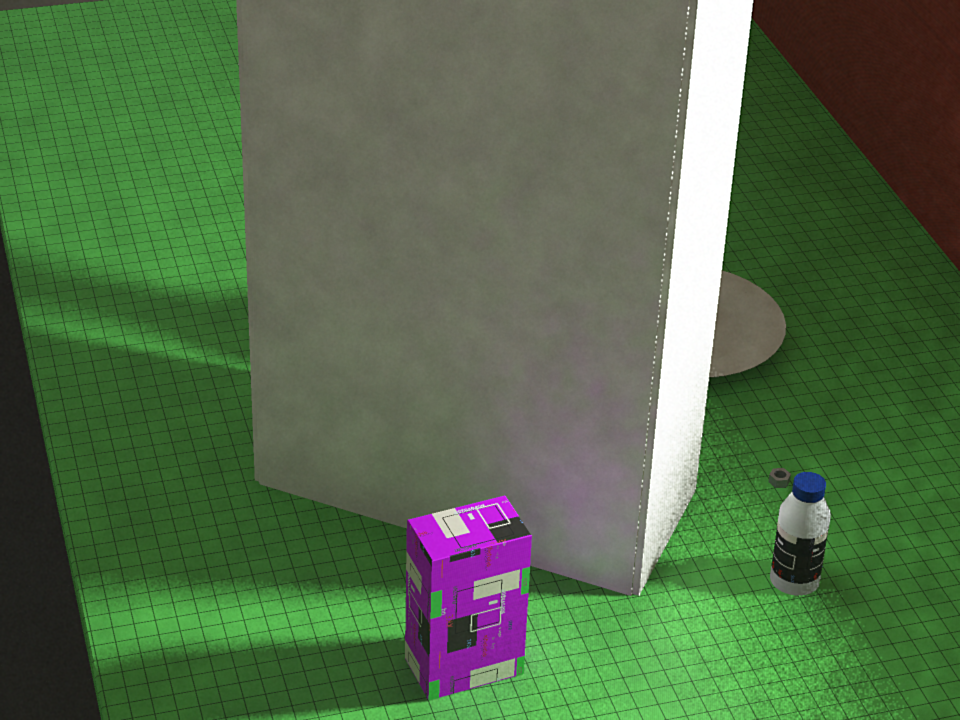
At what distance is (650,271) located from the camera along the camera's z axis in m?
1.852

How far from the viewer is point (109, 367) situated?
2.331 metres

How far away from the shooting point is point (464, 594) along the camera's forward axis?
188.6 centimetres

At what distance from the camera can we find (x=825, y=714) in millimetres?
1948

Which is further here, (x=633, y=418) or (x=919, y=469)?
(x=919, y=469)

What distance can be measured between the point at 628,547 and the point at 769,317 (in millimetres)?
482

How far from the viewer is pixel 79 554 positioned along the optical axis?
208.9cm

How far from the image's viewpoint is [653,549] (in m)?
2.075

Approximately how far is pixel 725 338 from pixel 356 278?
0.569 metres

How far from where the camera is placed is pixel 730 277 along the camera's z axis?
2.477 metres

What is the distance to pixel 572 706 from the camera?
6.385 feet

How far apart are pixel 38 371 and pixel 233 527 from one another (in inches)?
13.23

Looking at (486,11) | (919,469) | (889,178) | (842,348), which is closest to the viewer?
(486,11)

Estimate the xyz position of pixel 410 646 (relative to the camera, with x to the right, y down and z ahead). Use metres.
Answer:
(-0.063, 0.258, 1.963)

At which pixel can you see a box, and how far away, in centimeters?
(466, 596), 188.9 centimeters

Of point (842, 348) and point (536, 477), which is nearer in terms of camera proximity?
point (536, 477)

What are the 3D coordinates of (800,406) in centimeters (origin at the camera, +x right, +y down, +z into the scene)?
(34.0, 4.9, 231.4)

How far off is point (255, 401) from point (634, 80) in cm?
57.1

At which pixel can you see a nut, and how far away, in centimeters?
(779, 477), 221.5 centimeters
